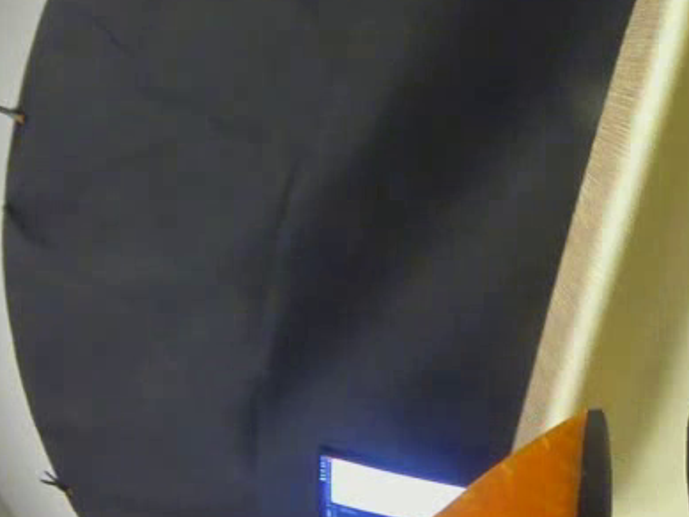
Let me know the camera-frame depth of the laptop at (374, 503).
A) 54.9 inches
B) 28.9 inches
B)
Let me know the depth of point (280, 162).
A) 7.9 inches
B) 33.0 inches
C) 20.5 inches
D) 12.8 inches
B)
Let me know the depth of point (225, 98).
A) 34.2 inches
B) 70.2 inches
A)
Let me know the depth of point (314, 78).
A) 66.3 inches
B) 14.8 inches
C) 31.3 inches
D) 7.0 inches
C)
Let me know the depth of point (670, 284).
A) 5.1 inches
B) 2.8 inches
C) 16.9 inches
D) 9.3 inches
A)
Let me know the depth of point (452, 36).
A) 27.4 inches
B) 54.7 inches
A)
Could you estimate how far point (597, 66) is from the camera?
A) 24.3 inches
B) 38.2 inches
A)
